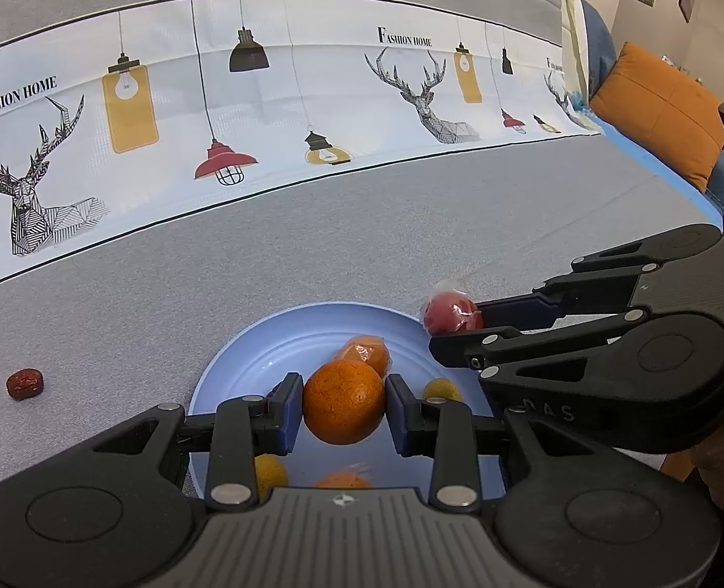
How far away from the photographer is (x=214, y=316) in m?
0.296

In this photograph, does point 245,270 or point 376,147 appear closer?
point 245,270

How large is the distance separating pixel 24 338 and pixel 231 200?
268 millimetres

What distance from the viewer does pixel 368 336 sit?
0.266m

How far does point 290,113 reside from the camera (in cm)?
49.3

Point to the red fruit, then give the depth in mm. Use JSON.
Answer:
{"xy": [448, 314], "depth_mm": 200}

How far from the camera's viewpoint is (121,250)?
326 mm

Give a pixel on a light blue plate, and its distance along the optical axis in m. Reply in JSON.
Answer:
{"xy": [255, 353], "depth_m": 0.259}

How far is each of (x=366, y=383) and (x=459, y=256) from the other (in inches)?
11.10

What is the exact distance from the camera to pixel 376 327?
0.293m

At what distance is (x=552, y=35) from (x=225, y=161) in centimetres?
103.1

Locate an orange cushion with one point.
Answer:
(662, 110)

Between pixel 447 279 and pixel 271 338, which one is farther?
pixel 447 279

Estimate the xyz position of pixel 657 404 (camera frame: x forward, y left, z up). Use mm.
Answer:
(72, -74, -28)

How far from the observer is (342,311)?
0.291 metres

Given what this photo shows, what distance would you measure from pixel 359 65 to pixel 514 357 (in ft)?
1.857

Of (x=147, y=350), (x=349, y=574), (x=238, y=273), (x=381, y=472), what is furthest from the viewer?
(x=238, y=273)

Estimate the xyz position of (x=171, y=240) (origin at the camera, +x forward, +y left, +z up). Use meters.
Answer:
(0.348, 0.189, 0.054)

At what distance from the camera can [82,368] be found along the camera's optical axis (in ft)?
0.770

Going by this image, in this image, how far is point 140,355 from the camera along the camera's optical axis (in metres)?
0.256
